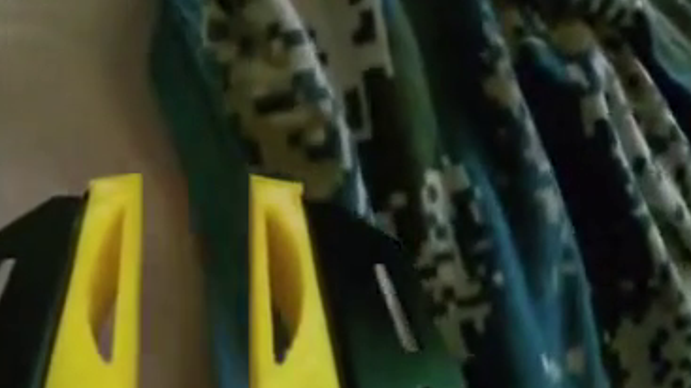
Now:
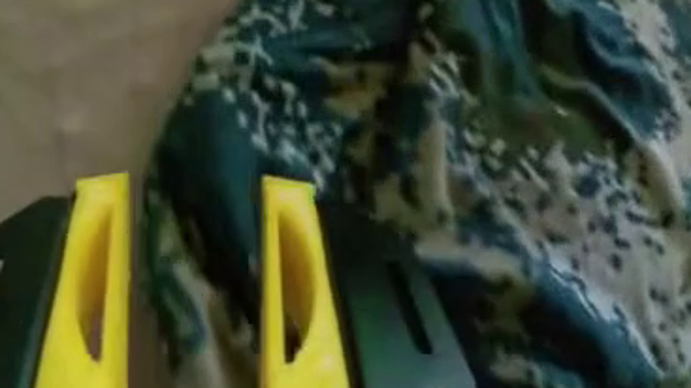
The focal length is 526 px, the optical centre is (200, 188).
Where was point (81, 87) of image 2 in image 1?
out of view
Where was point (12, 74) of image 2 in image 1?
out of view
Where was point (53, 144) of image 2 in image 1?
out of view
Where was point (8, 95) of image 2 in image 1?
out of view
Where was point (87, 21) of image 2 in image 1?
out of view
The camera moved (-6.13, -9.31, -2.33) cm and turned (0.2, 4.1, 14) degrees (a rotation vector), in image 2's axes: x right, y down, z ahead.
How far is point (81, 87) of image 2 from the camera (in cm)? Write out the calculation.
In image 1: out of view, so can't triangulate
Estimated depth: about 25.9 cm
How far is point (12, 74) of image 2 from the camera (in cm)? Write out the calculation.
In image 1: out of view, so can't triangulate
Estimated depth: about 25.9 cm
